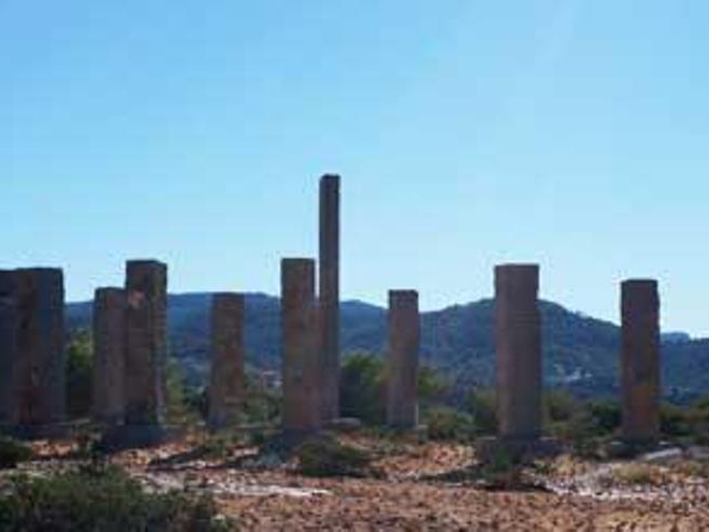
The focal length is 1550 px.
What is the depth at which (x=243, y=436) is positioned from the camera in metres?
31.4

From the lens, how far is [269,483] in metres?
22.1

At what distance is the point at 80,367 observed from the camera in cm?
4037

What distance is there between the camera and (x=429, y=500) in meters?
19.9

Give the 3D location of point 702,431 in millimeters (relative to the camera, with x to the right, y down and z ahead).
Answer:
(7451, 3548, 33119)

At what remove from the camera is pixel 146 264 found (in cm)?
3001

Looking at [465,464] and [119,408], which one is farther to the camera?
[119,408]

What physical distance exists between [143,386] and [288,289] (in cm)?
341

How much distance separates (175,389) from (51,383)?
11.4m

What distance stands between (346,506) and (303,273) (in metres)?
12.2

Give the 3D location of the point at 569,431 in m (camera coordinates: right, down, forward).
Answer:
(4.50, 3.46, 32.36)

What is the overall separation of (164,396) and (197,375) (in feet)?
145

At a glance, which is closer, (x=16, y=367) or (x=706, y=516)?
(x=706, y=516)

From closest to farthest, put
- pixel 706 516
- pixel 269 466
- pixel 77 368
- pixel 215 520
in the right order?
pixel 215 520 → pixel 706 516 → pixel 269 466 → pixel 77 368

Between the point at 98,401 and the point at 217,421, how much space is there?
2.81 meters

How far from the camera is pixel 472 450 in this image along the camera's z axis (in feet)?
96.6

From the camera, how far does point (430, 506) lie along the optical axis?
62.3ft

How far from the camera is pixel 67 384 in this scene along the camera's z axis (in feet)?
132

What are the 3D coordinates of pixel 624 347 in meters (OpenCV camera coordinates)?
(4.97, 1.50, 28.45)

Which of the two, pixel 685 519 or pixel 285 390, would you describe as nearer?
pixel 685 519

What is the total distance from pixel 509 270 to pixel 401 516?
35.4ft

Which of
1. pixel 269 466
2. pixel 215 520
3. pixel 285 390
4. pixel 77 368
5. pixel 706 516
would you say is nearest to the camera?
pixel 215 520

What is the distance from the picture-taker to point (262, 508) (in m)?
18.1
